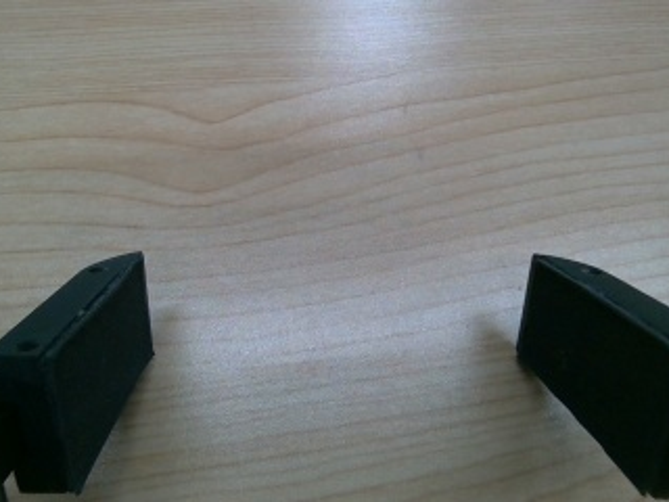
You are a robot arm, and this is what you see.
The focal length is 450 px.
The z-distance from the camera to the spot at (383,212) is 12.3 centimeters.
The spot at (222,134) is at a depth of 13.2 centimeters.
Along the depth axis, the spot at (243,137) lies beyond the spot at (182,279) by 2.2 centimeters.
The range from the camera to the spot at (166,277) is 10.9 centimeters.
Along the camera's viewing axis, the spot at (118,333) is 7.4 centimeters out.
The depth of the spot at (107,291) is 7.2 centimeters.
